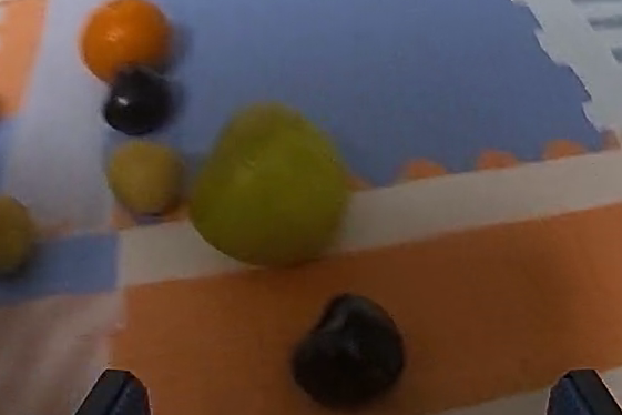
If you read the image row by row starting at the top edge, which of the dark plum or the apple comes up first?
the apple

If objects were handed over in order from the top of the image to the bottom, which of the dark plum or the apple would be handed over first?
the apple

